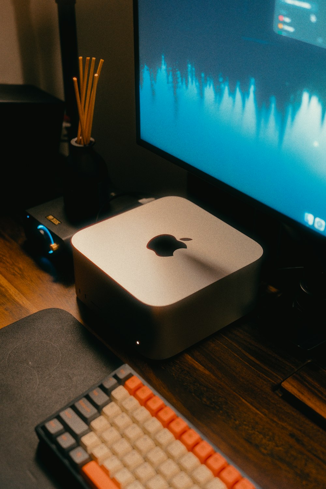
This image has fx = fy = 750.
Looking at this photo, what's the depth of the gray keycap at pixel column 74, row 422?
=> 0.881 meters
What's the camera depth reading for the black vase?
=> 1.151 meters
So how far away from us is the wooden reed diffuser stick at pixel column 86, row 98 in this picture?
=> 1.121 meters
